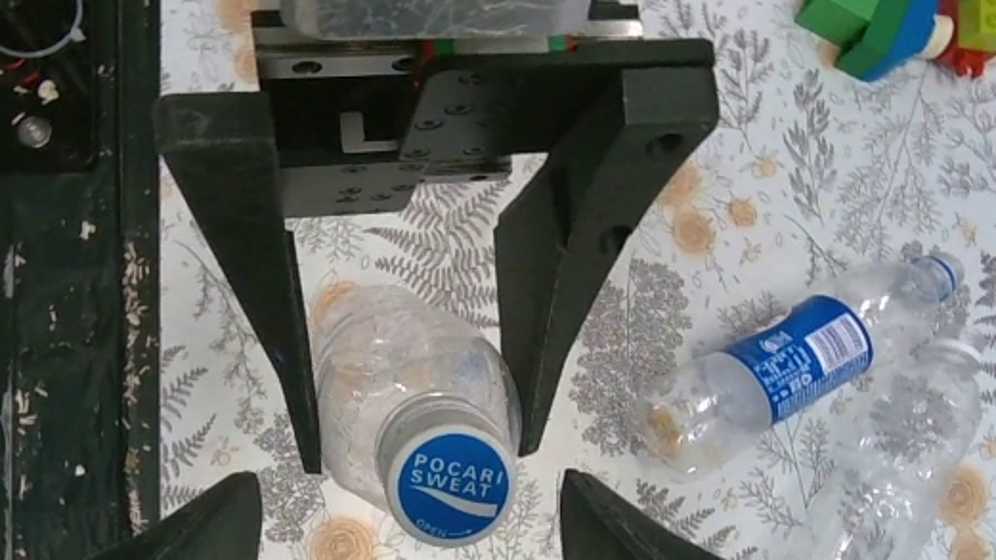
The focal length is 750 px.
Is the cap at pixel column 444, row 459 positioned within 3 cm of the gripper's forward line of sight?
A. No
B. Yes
B. Yes
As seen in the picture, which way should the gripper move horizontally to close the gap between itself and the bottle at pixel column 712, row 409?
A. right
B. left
A. right
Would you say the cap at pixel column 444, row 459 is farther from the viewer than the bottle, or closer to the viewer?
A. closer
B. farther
A. closer
